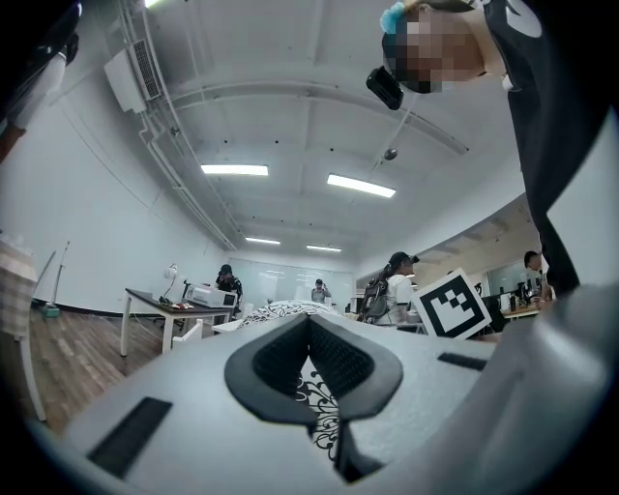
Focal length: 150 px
| camera range to point (229, 251) | 5.7 m. |
| point (369, 239) camera depth | 5.3 m. |
| depth reading for point (416, 211) | 3.1 m. |
| measured distance point (277, 156) to point (416, 211) | 3.5 m. |
| closer to viewer point (267, 171) vs point (288, 228) | Point (267, 171). |
| depth reading for point (277, 156) | 2.7 m. |
